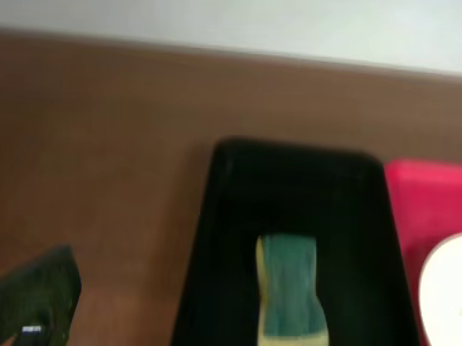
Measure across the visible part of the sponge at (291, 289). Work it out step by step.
Actual size ≈ 4.7 cm
Edges: (259, 291), (315, 289)
Size in pixels = √((315 − 259)² + (291 − 289)²) = 56 px
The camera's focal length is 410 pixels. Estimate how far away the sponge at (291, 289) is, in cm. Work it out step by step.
Distance = focal length × actual size ÷ size in pixels = 410 × 4.7 ÷ 56 = 34.4 cm
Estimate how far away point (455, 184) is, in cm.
49.7
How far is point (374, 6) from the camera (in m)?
0.630
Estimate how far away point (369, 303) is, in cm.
36.7
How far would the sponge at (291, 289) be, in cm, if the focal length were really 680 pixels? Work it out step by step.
Distance = focal length × actual size ÷ size in pixels = 680 × 4.7 ÷ 56 = 57.1 cm
